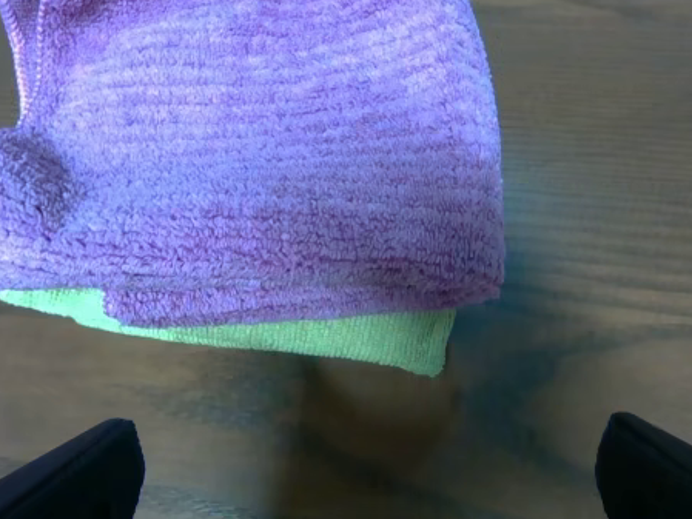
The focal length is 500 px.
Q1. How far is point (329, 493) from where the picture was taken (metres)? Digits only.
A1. 0.175

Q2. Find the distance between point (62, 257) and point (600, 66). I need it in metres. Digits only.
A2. 0.264

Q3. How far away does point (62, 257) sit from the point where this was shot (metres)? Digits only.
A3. 0.125

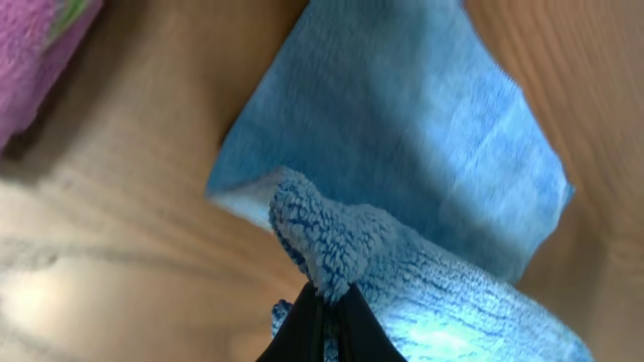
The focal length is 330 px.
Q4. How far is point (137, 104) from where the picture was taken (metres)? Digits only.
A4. 0.133

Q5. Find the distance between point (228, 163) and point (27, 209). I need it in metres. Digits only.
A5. 0.080

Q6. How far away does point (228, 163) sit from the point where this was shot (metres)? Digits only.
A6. 0.158

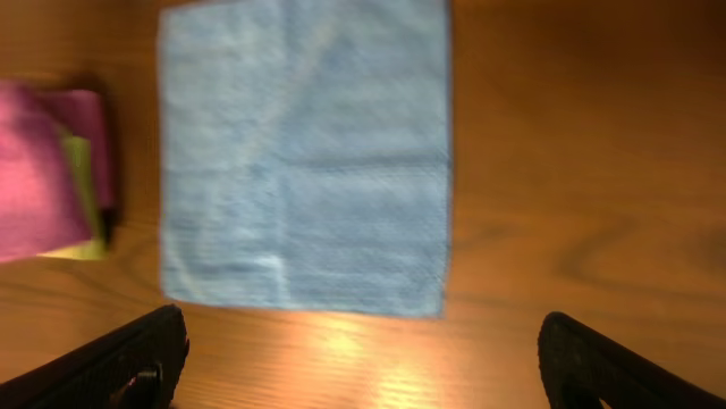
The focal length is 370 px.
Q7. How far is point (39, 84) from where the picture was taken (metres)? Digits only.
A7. 0.431

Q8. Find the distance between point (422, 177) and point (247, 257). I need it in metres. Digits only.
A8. 0.185

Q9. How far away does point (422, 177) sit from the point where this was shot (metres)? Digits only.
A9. 0.312

